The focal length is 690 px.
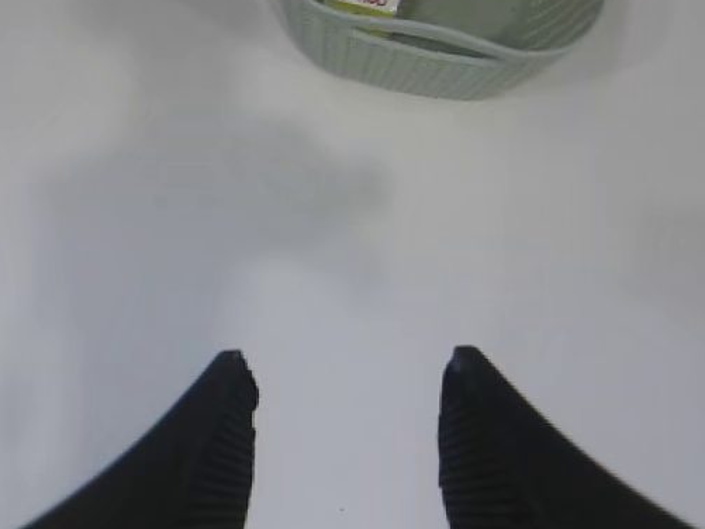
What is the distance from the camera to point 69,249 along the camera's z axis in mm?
346

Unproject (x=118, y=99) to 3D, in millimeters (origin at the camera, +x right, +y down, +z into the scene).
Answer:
(-123, -87, 360)

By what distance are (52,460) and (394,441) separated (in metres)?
0.162

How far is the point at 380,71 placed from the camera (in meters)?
0.335

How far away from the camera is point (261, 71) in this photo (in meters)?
0.370

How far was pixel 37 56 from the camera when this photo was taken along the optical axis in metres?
0.358

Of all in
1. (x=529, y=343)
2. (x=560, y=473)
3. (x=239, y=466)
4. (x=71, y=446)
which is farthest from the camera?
(x=529, y=343)

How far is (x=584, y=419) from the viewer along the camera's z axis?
36.0cm

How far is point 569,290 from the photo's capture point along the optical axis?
14.56 inches

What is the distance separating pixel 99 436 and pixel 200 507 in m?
0.284

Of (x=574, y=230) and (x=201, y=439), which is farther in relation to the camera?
(x=574, y=230)

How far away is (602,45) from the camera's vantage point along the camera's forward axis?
0.393 metres

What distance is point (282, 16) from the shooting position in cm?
37.5

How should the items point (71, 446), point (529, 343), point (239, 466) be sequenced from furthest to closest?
1. point (529, 343)
2. point (71, 446)
3. point (239, 466)

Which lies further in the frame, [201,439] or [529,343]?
[529,343]

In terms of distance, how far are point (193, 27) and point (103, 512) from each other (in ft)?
1.117

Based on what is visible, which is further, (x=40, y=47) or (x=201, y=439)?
(x=40, y=47)

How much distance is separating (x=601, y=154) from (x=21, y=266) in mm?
311

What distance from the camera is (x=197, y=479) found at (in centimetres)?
7.9

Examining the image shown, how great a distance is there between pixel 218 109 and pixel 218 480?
11.92 inches

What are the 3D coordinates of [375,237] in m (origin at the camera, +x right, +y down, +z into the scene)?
(0.012, -0.015, 0.363)

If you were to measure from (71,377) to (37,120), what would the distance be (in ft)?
0.435

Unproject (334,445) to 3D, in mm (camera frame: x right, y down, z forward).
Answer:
(-9, 89, 346)
